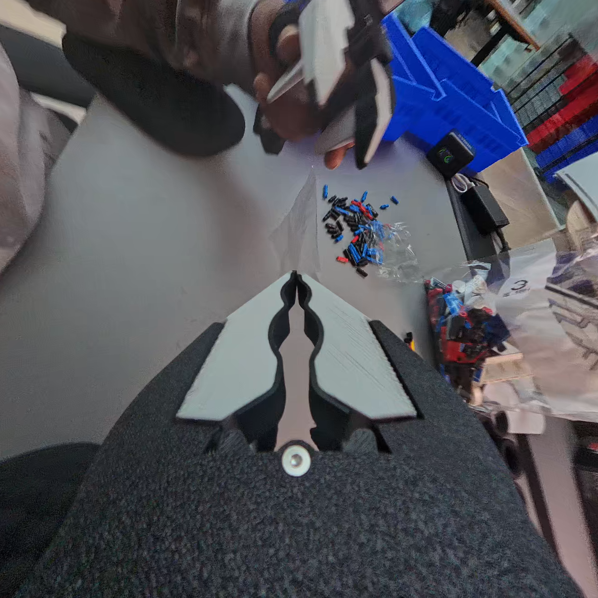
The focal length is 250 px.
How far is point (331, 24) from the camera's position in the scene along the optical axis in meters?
0.130

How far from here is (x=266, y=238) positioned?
28.7 centimetres

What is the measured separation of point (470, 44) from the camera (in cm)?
423.3

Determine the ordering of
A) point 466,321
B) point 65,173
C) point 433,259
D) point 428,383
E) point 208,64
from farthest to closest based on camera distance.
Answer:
point 433,259, point 466,321, point 208,64, point 65,173, point 428,383

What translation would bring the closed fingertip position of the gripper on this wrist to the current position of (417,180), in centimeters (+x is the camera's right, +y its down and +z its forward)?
(23.2, -21.7, 33.8)

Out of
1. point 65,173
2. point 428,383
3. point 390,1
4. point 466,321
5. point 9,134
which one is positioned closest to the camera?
point 428,383

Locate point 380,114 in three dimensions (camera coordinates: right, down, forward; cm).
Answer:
(5.1, -11.5, 15.7)

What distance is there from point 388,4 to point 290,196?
0.181 metres

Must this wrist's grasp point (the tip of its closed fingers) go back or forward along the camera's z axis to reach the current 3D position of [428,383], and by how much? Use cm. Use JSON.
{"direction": "back", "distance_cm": 8.0}

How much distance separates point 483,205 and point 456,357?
0.406 metres

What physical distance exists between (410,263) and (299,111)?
0.864 ft

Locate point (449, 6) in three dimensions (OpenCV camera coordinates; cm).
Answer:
(104.4, -203.0, 174.2)

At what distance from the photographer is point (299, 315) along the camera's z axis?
0.882 ft

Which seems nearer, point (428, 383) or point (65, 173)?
point (428, 383)

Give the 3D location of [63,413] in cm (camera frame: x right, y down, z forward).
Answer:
(-15.5, 7.5, 16.4)

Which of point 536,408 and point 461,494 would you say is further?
point 536,408

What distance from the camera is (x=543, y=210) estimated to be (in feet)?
10.240

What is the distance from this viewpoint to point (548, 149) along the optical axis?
381.0 centimetres

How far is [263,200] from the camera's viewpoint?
0.304 metres

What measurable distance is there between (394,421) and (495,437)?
37.0cm

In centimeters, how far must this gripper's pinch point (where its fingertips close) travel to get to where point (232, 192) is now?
19.1

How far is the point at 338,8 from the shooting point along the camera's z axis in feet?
0.464

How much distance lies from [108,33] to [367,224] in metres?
0.347

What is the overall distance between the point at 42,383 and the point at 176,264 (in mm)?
123

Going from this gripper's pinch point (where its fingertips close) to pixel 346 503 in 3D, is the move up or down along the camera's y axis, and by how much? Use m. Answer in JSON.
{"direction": "down", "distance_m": 0.052}

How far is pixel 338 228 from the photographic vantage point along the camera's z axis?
1.110 ft
